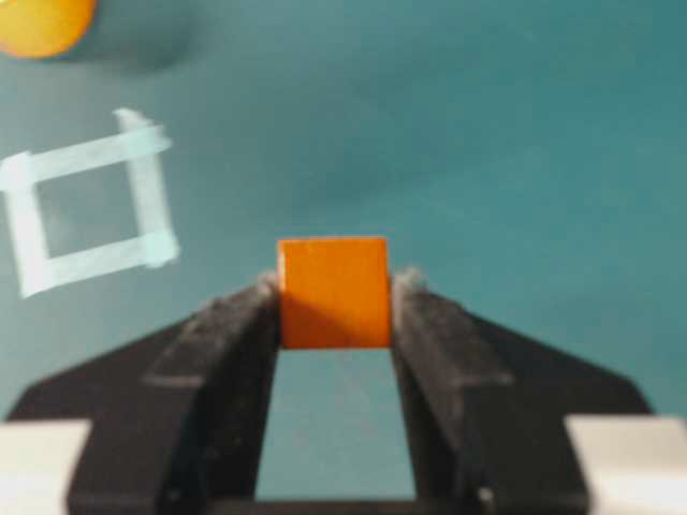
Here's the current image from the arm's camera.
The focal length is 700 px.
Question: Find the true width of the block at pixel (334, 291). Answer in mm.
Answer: About 24mm.

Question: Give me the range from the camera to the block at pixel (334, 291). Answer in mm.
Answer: About 152mm.

